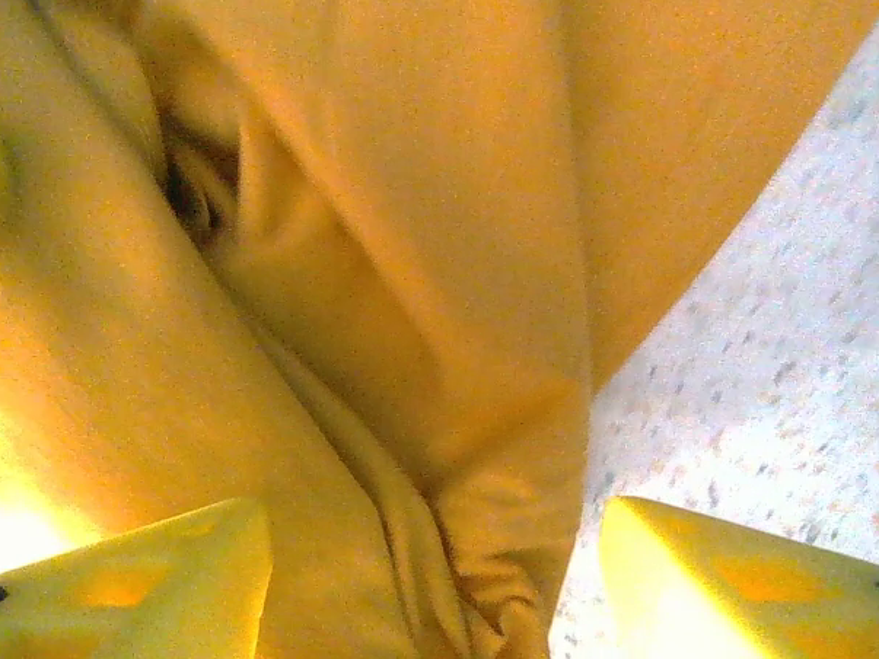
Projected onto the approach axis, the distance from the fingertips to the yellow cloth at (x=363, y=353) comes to 5.9 cm.
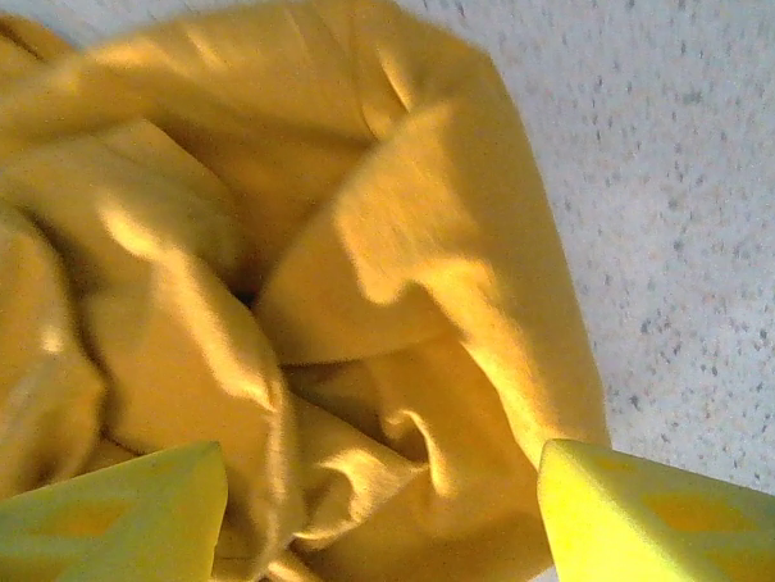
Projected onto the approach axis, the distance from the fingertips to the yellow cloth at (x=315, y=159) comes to 8.8 cm.
